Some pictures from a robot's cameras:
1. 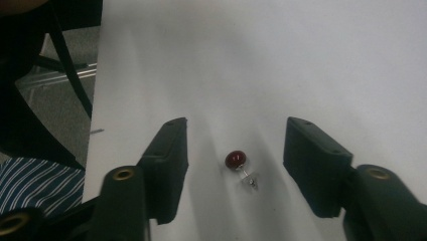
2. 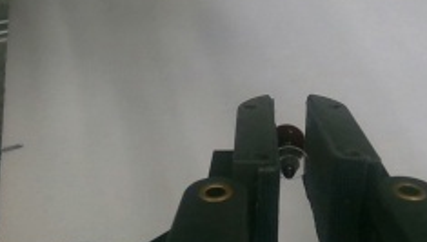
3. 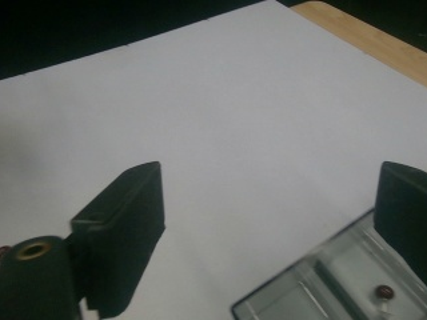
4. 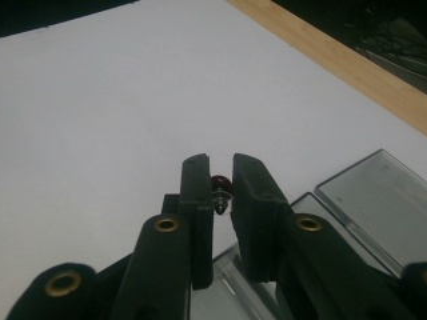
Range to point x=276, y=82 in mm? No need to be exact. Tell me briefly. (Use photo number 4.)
Depth: 340 millimeters.
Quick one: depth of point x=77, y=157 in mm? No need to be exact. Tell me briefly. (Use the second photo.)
175 millimeters, roughly.
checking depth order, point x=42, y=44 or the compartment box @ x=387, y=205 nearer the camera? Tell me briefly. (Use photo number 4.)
The compartment box @ x=387, y=205, by the look of it.
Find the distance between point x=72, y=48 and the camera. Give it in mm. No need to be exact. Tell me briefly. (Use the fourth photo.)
Its depth is about 340 millimeters.
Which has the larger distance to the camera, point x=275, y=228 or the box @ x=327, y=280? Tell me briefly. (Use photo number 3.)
point x=275, y=228
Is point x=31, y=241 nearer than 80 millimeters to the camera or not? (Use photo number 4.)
nope
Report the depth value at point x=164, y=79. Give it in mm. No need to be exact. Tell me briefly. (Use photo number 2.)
It's roughly 196 millimeters from the lens.
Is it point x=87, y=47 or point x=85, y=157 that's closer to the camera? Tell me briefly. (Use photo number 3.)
Point x=85, y=157, by the look of it.
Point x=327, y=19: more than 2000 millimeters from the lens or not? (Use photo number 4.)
nope
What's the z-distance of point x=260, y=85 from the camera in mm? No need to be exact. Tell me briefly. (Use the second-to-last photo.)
333 millimeters or so.
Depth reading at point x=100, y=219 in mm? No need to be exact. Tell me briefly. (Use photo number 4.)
It's 217 millimeters away.
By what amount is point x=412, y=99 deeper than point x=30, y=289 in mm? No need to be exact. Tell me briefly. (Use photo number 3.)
244 millimeters, approximately.
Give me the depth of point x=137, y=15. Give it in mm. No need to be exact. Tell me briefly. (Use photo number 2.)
218 millimeters from the camera.
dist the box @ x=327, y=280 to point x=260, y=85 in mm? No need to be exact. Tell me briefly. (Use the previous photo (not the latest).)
Around 222 millimeters, point to point.
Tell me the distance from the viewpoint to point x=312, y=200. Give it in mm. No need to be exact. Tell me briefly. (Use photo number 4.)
199 millimeters.
